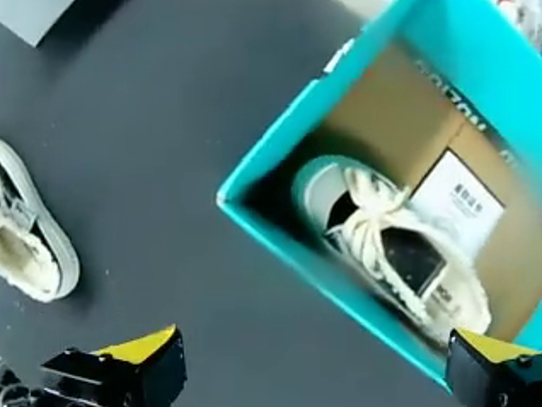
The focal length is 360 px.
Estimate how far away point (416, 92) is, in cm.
40.7
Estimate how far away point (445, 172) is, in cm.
41.4
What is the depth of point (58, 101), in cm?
35.5
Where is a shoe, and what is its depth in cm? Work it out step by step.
Pixel: (353, 206)
Endpoints: (366, 279), (423, 218)
Size in the image = √((423 − 366)² + (279 − 218)²) = 83 px
True size ≈ 7.6 cm
Distance = focal length × true size / size in the image = 360 × 7.6 / 83 = 33.0 cm
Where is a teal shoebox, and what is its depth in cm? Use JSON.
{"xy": [440, 17], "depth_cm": 31.8}
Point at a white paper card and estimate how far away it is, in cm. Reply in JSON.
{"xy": [450, 196], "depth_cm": 41.5}
